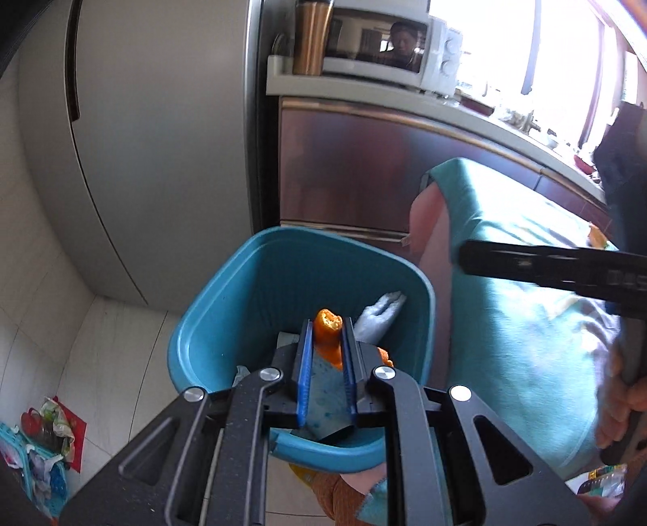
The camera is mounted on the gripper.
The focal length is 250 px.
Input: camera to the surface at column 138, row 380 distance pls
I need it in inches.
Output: 24.1 in
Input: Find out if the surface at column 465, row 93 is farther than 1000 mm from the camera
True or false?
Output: false
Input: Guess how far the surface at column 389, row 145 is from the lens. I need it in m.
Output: 0.504 m
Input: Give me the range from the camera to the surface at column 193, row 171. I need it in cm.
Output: 44.5 cm
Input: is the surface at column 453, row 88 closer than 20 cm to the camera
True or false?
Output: false
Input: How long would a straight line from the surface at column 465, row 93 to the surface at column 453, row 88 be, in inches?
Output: 4.1 in
